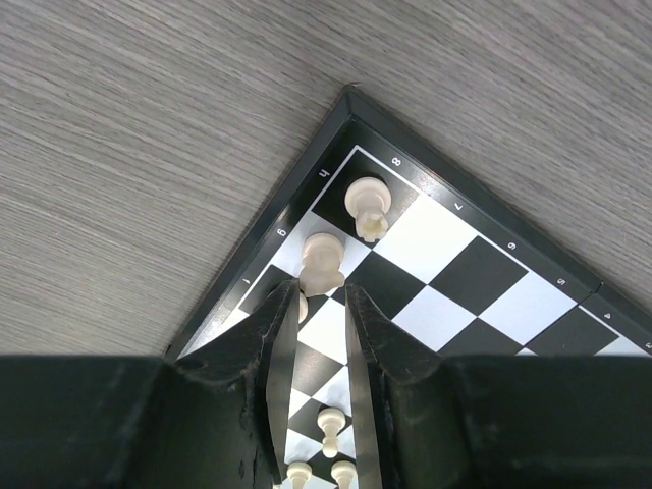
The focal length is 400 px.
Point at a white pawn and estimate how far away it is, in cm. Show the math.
Pixel: (331, 420)
Opposite edges: (331, 408), (331, 457)
Size in pixels = 457 - 408 = 49 px
Real size ≈ 2.5 cm
Depth = focal length × real size / size in pixels = 400 × 2.5 / 49 = 20.4 cm
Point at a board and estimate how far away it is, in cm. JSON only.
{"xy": [463, 274], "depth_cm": 17.6}
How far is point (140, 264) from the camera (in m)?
0.200
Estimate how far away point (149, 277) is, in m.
0.204
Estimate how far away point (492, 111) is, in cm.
15.6
